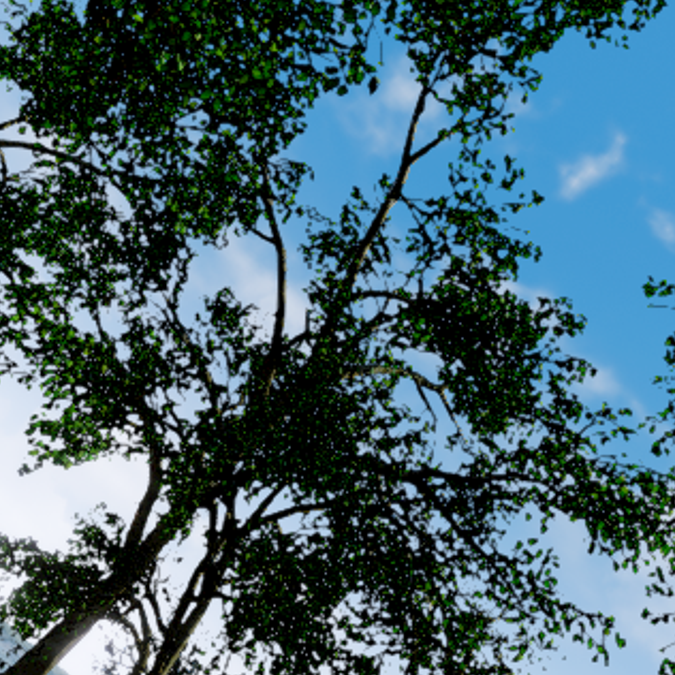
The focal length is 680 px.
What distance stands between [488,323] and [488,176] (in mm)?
7254

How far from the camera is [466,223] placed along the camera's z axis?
16.5 m

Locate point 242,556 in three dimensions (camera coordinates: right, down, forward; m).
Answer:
(-2.70, 6.30, 22.50)

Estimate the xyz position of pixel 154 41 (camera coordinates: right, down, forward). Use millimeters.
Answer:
(-2360, -3900, 8618)

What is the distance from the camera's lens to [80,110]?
329 inches

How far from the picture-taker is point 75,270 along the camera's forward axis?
1166 inches

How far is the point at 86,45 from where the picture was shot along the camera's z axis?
7.90 metres

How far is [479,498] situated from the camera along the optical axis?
20350 millimetres

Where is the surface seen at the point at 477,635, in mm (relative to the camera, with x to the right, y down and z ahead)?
(3849, 7637, 19520)

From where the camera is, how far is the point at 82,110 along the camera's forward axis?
8375 millimetres

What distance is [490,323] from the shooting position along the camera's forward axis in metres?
23.9

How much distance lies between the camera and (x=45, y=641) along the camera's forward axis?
71.4 feet

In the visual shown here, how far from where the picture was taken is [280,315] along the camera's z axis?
2599 cm

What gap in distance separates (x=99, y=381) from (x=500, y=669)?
21.7 m

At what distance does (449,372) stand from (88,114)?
68.2ft
